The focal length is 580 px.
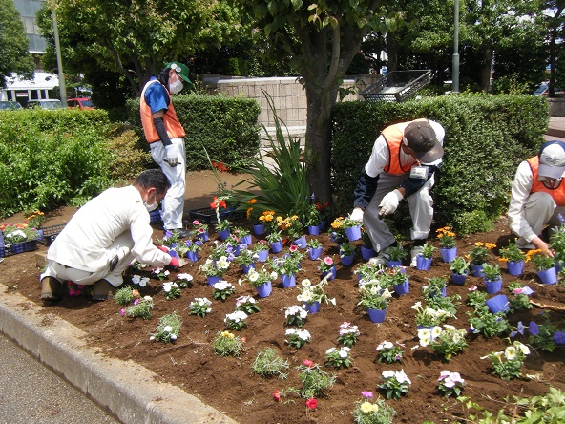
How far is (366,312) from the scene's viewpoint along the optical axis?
3809 millimetres

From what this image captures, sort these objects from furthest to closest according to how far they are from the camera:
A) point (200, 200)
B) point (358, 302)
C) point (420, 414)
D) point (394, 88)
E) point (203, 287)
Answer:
1. point (394, 88)
2. point (200, 200)
3. point (203, 287)
4. point (358, 302)
5. point (420, 414)

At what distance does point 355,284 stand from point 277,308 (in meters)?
0.69

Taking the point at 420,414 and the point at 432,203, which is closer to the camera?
the point at 420,414

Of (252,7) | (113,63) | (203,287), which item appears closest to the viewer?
(203,287)

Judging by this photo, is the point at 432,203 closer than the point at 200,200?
Yes

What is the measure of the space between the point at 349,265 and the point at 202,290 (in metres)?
1.25

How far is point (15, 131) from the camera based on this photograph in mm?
9486

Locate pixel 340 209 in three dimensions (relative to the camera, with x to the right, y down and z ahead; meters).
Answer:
(0.59, -0.02, 5.89)

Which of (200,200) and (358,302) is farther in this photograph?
(200,200)

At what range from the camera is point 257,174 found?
6383 mm

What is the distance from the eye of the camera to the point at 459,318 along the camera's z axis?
362cm

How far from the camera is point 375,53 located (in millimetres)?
23554

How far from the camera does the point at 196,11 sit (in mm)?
11838

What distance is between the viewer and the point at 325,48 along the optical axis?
19.8ft

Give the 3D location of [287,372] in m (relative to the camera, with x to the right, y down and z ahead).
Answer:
(0.03, 0.89, 3.19)

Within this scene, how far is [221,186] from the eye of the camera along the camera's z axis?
690 cm

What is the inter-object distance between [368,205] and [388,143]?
58cm

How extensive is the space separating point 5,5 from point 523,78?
4274 cm

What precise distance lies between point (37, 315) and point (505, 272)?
3573mm

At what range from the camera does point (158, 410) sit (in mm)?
2914

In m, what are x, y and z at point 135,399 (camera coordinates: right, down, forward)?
(-0.79, 1.01, 3.08)

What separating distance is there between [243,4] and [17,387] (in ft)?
13.3
